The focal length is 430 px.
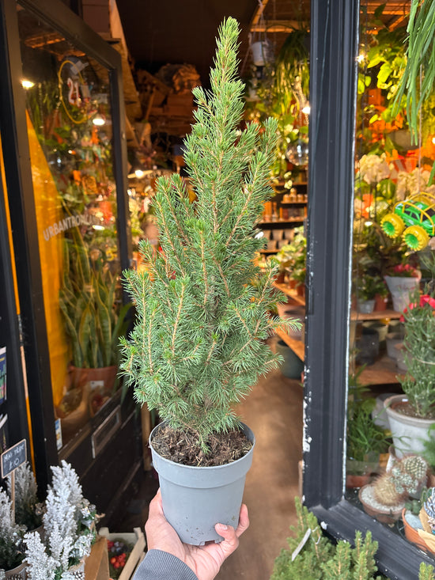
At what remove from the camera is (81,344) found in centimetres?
213

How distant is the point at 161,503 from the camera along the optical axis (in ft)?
3.29

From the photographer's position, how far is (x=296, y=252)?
3730 millimetres

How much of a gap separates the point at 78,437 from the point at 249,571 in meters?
1.04

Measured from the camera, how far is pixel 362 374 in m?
1.77

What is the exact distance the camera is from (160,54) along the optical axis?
4832mm

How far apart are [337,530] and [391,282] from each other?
1095 mm

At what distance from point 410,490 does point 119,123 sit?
2.31 m

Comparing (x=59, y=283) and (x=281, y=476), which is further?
(x=281, y=476)

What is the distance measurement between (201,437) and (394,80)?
4.99ft

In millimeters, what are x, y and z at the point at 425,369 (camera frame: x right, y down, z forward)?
(803, 309, 1675)

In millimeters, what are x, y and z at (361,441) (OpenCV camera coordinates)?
(569, 595, 1706)

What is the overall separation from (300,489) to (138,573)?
6.27 ft

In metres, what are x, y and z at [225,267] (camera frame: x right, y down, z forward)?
(0.01, -0.04, 0.77)

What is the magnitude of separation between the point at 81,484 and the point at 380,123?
1.96 metres

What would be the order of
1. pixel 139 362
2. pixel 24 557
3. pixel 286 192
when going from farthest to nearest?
pixel 286 192
pixel 24 557
pixel 139 362

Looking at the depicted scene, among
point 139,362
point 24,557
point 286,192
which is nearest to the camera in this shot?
point 139,362

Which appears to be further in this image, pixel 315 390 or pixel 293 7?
pixel 293 7

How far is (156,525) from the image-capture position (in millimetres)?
950

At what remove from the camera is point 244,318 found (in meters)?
0.72

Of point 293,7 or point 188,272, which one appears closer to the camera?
point 188,272

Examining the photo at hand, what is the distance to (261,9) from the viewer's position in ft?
8.62

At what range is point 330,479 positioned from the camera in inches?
60.9
